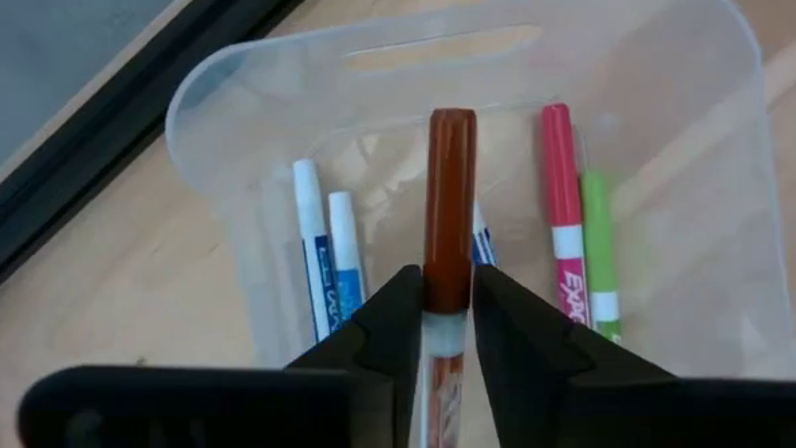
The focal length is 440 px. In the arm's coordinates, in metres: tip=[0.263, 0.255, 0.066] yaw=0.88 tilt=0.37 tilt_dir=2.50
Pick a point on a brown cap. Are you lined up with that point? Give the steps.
Brown cap: at (448, 281)
Where the gripper would land: (437, 287)
Error right in the picture ≈ 0.002 m
Error up in the picture ≈ 0.004 m
Picture right, in the arm's axes = (cos(yaw), sin(yaw)) = (cos(0.88), sin(0.88)) = (0.637, 0.771)
Picture up, in the arm's axes = (-sin(yaw), cos(yaw)) = (-0.771, 0.637)
Move = error right × picture right + error up × picture up = 0.002 × (0.637, 0.771) + 0.004 × (-0.771, 0.637) = (-0.002, 0.004) m
Goal = tip + move = (0.263, 0.255) + (-0.002, 0.004) = (0.261, 0.259) m
Length of the move = √((-0.002)² + 0.004²) = 0.004 m
Lined up (within 0.02 m)? 0.004 < 0.02, so yes
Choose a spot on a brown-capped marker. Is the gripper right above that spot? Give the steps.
Brown-capped marker: at (450, 181)
Where the gripper would land: (437, 287)
Error right in the picture ≈ 0.002 m
Error up in the picture ≈ 0.026 m
Picture right, in the arm's axes = (cos(yaw), sin(yaw)) = (cos(0.88), sin(0.88)) = (0.637, 0.771)
Picture up, in the arm's axes = (-sin(yaw), cos(yaw)) = (-0.771, 0.637)
Move = error right × picture right + error up × picture up = 0.002 × (0.637, 0.771) + 0.026 × (-0.771, 0.637) = (-0.019, 0.018) m
Goal = tip + move = (0.263, 0.255) + (-0.019, 0.018) = (0.244, 0.273) m
Length of the move = √((-0.019)² + 0.018²) = 0.026 m
Lined up (within 0.02 m)? 0.026 ≥ 0.02, so no
